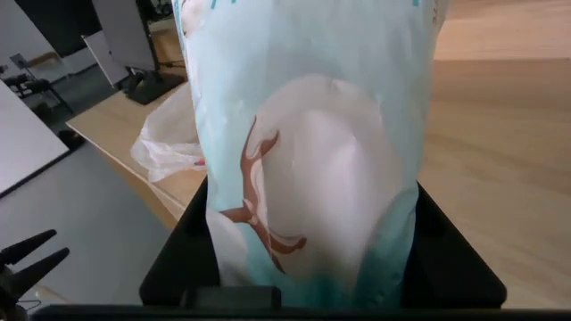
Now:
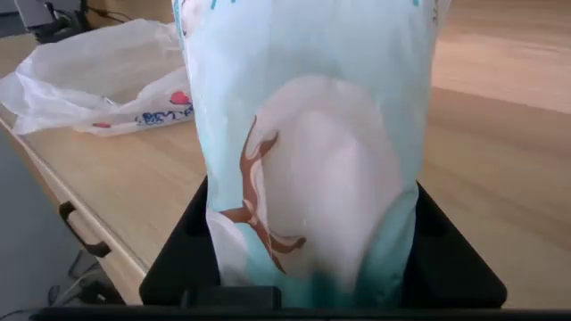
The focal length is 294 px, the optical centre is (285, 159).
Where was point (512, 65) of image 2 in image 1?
[544, 26]
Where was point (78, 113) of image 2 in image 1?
[187, 160]
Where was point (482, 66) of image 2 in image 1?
[512, 33]
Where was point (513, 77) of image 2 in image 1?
[548, 36]
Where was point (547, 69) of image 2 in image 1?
out of view
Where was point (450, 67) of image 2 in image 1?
[480, 40]
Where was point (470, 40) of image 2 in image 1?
[494, 13]
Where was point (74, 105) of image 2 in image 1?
[182, 154]
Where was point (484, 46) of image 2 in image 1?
[510, 15]
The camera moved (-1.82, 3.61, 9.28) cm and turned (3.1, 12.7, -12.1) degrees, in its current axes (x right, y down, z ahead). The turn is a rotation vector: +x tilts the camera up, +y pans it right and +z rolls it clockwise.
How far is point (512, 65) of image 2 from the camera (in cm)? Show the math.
In image 1: (544, 26)
Lens distortion: small
Corrected for the turn = (544, 26) rotated by (-3.1, -12.7, 12.1) degrees = (459, 104)
Disparity in x = 459 - 512 = -53 px
Pixels from centre = 459 - 285 = 174 px
Depth = (focal length * move right - pixels from centre * move ahead) / disparity = (294 * (-1.82) - 174 * 9.28) / (-53) = (-535.08 - 1614.72) / (-53) = -2149.8 / (-53) = 40.6 cm
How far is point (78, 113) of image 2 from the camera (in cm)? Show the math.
In image 1: (187, 160)
Lens distortion: small
Corrected for the turn = (187, 160) rotated by (-3.1, -12.7, 12.1) degrees = (108, 147)
Disparity in y = 147 - 113 = 34 px
Pixels from centre = 147 - 159 = -12 px
Depth = (focal length * move down - pixels from centre * move ahead) / disparity = (294 * 3.61 - (-12) * 9.28) / 34 = (1061.34 - (-111.36)) / 34 = 1172.7 / 34 = 34.5 cm
